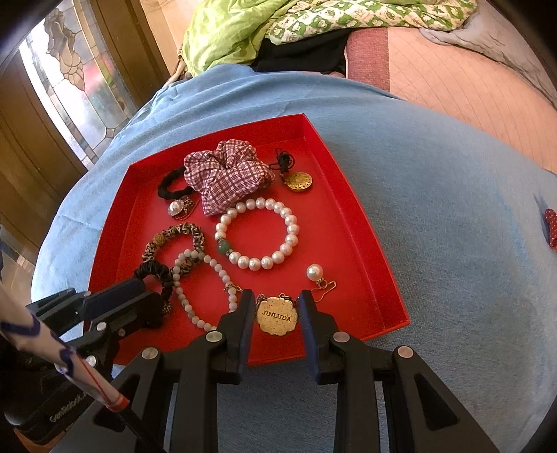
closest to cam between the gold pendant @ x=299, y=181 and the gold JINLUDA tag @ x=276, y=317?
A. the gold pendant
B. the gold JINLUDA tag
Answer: B.
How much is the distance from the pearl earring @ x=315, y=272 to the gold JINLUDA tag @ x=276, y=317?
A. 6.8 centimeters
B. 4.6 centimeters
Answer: B.
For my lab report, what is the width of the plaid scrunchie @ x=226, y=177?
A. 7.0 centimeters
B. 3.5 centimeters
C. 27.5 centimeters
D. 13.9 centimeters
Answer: A.
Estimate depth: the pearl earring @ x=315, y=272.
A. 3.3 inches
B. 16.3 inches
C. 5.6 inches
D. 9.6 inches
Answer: C.
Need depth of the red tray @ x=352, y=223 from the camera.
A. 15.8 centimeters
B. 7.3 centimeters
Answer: A.
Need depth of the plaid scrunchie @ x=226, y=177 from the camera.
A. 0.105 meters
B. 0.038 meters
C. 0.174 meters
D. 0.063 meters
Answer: C.
